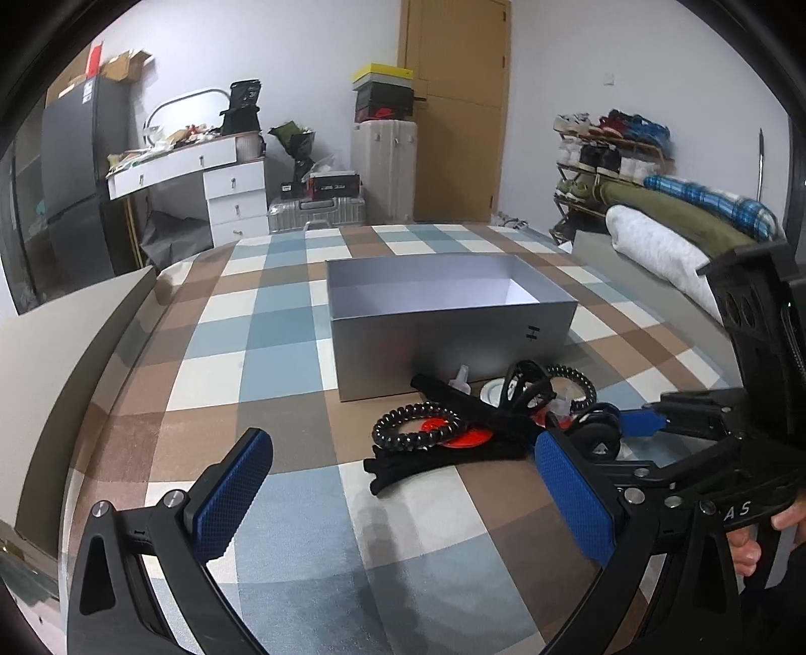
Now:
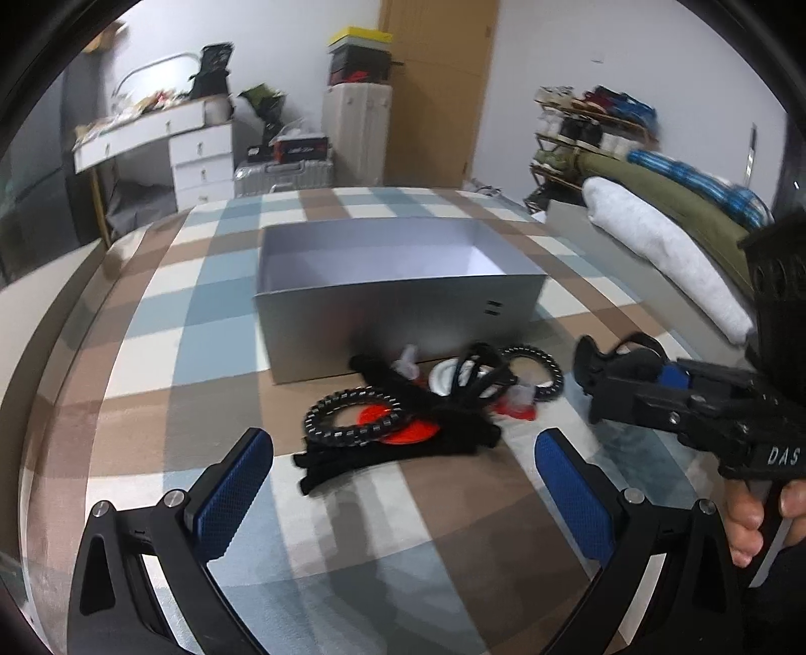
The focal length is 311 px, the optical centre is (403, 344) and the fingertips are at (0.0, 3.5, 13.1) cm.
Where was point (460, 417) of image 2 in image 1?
[511, 425]
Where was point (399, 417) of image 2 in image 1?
[457, 425]
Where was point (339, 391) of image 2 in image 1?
[402, 406]
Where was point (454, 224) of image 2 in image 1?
[490, 259]
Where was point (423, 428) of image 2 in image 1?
[478, 434]
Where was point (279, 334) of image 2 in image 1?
[350, 357]
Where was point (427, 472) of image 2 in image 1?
[482, 474]
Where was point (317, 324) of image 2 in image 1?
[385, 348]
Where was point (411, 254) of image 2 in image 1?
[455, 286]
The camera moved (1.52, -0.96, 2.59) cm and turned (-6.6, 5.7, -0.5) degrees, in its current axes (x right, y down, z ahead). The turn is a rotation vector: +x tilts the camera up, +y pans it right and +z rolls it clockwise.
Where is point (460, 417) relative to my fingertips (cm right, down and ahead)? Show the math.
In image 1: (511, 425)
Lens distortion: too large to triangulate
Depth ~ 14.5 cm
Right of the camera ~ 2.8 cm
Down from the camera ~ 3.5 cm
Offset = (right, down, depth) - fingertips = (2.8, 3.5, 14.5) - (0.0, 3.5, 13.1) = (2.8, 0.0, 1.4) cm
Between the fingers? maybe
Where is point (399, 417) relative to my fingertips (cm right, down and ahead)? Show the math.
In image 1: (457, 425)
Lens distortion: small
Without the rotation = (457, 425) rotated by (6.6, -5.7, 0.5) degrees = (424, 387)
Disparity in y = 387 - 417 = -30 px
Pixels from centre = 387 - 344 = 43 px
Depth = (focal length * move down - pixels from centre * move ahead) / disparity = (311 * (-0.96) - 43 * 2.59) / (-30) = (-298.56 - 111.37) / (-30) = -409.93 / (-30) = 13.7 cm
Right of the camera = (x - centre x) * depth / focal length = (399 - 403) * 13.7 / 311 = -0.2 cm
Down from the camera = (y - centre y) * depth / focal length = (417 - 344) * 13.7 / 311 = 3.2 cm
Offset = (right, down, depth) - fingertips = (-0.2, 3.2, 13.7) - (0.0, 3.5, 13.1) = (-0.2, -0.3, 0.6) cm
Between the fingers? maybe
